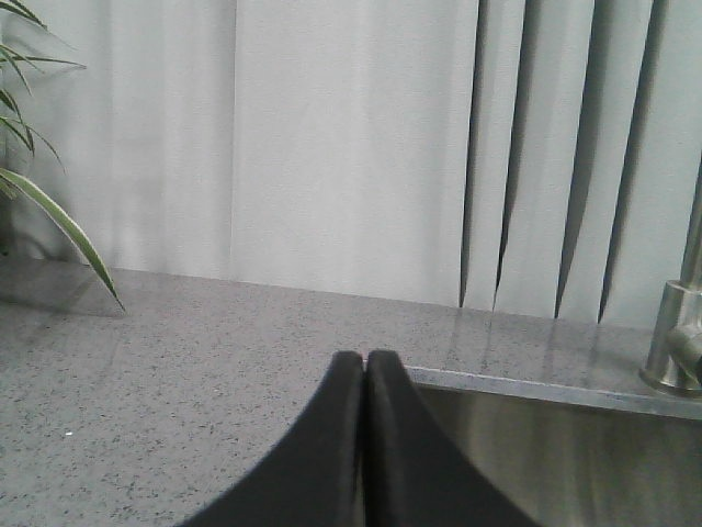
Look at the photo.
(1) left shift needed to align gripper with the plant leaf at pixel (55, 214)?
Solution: Yes.
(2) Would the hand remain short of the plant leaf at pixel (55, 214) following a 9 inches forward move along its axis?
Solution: Yes.
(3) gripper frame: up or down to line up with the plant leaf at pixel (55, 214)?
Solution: Down.
